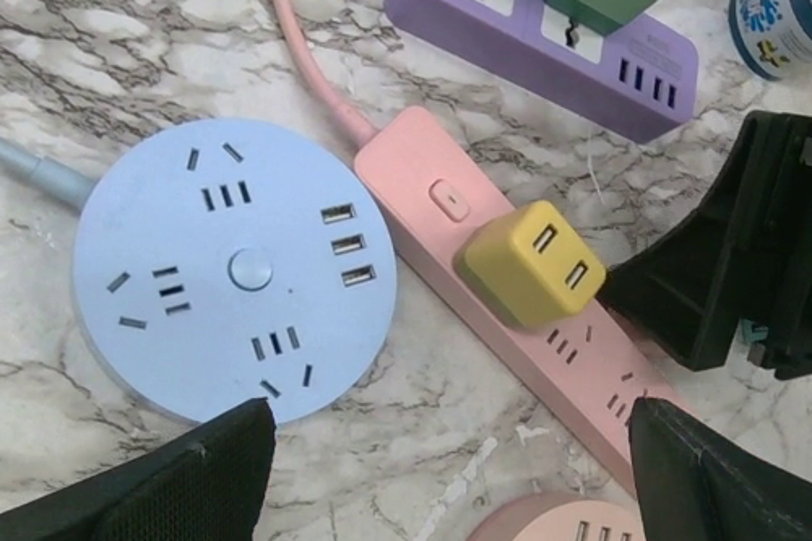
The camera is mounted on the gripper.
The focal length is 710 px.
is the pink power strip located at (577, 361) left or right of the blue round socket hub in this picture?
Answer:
right
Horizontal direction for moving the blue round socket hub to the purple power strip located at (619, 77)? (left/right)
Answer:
right
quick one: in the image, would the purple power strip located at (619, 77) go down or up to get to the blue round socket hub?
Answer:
down
